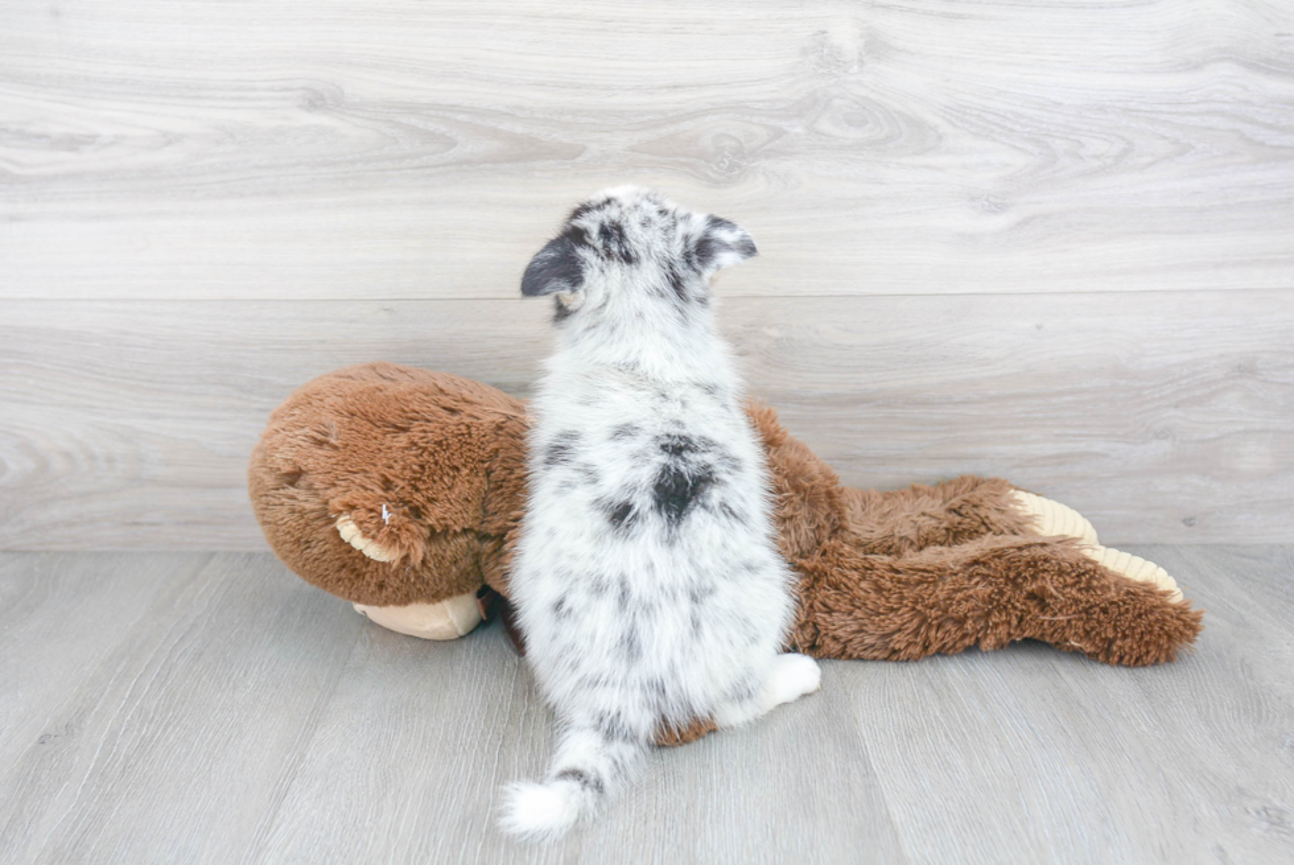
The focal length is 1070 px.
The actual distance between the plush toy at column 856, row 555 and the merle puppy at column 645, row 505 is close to 15 cm.
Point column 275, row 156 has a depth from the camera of 59 cm.
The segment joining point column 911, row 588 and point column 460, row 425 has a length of 24 cm.
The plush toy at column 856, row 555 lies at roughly 57 cm from the camera.
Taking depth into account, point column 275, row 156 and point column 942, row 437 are 41 cm apart.
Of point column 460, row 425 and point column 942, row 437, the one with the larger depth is point column 942, row 437.
